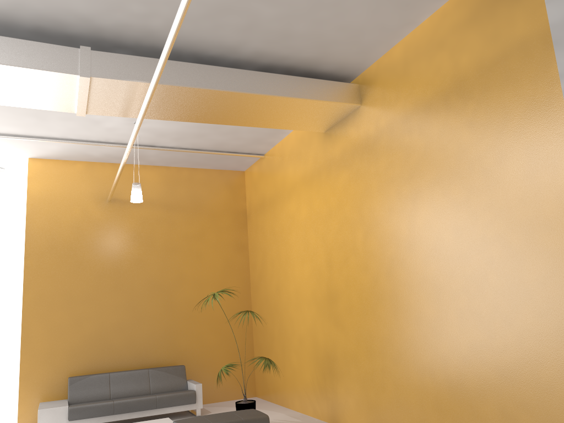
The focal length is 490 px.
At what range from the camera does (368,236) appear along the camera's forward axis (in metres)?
6.07

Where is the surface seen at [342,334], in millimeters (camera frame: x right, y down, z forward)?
(816, 1644, 6553)

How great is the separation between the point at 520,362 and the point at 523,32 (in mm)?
2737

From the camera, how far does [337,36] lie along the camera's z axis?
5398 mm

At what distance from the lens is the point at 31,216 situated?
8.42m

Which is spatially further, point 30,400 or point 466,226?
point 30,400

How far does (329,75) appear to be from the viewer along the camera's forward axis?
6279mm

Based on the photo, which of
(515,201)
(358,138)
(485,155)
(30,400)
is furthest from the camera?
(30,400)

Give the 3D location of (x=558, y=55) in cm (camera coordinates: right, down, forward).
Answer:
(214, -121, 379)

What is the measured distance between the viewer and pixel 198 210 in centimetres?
966

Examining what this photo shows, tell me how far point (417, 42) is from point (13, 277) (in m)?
7.42

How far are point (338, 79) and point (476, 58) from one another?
219 cm

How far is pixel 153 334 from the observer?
8832mm

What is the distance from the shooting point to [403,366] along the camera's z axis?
539cm

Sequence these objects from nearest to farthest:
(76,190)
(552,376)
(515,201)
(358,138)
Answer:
(552,376) < (515,201) < (358,138) < (76,190)

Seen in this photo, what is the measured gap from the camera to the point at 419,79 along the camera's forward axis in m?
5.26

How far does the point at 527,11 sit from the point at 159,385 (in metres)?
7.45

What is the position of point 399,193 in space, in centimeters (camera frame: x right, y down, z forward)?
(133, -21, 552)

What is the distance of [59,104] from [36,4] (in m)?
1.24

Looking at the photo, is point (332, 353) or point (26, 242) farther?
point (26, 242)

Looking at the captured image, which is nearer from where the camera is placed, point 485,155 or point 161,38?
point 485,155

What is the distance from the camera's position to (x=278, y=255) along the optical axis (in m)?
8.54

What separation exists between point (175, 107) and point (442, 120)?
304cm
